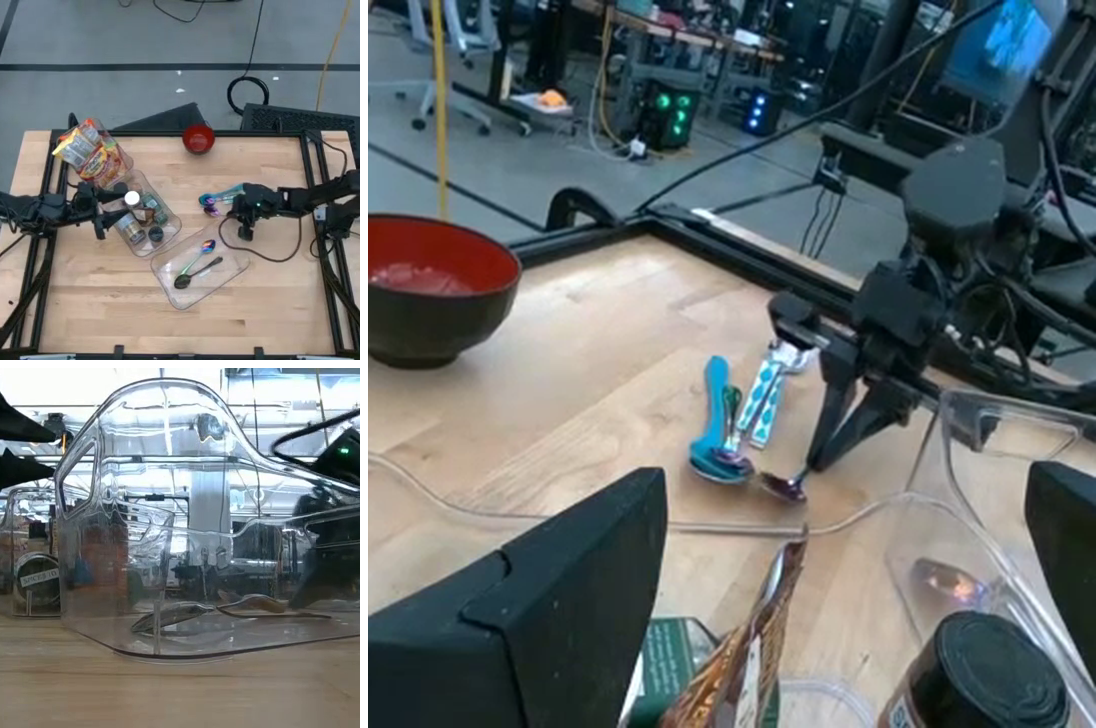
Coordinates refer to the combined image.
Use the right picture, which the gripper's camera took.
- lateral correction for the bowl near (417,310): left
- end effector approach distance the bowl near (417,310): 0.25 m
